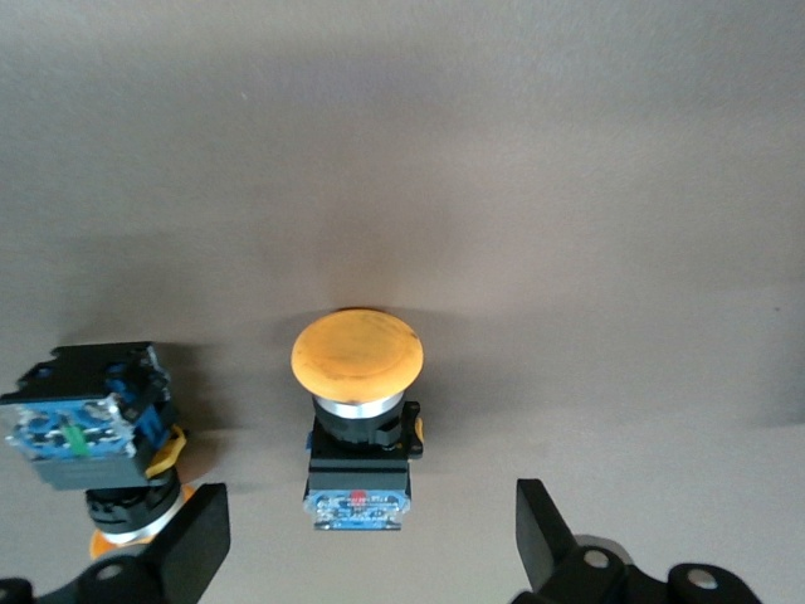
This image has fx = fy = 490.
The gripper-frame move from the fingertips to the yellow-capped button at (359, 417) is 4 mm left, 32 mm up and 18 mm back.
